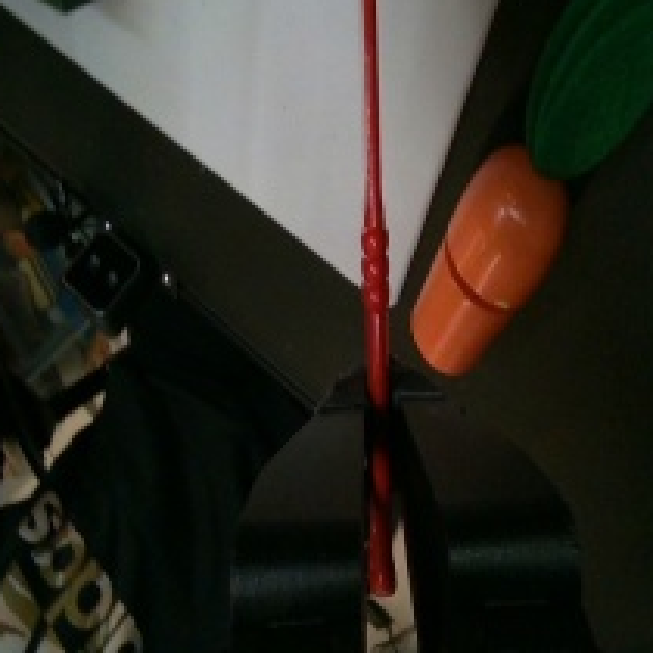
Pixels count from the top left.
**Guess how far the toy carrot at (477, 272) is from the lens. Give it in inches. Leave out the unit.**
7

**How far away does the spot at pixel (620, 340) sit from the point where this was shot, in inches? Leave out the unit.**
7

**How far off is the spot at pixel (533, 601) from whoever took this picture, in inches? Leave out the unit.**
3

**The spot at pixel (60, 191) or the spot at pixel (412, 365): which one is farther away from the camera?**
spot at pixel (60, 191)

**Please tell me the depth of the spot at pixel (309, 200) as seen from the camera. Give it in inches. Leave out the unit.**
10

